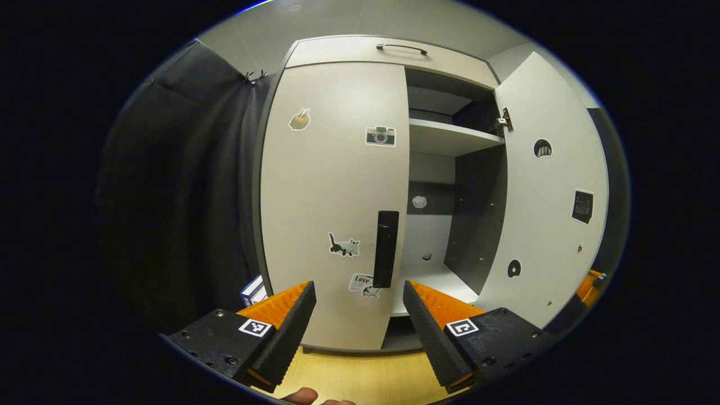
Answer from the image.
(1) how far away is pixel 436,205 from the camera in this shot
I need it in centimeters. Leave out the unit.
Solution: 56.6
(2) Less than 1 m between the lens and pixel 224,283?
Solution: Yes
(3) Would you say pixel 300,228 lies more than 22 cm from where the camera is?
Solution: Yes
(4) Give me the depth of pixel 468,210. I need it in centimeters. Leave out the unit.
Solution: 45.8
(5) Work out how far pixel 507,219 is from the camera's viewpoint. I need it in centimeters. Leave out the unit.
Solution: 27.5
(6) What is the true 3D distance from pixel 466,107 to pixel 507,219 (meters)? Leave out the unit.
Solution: 0.390
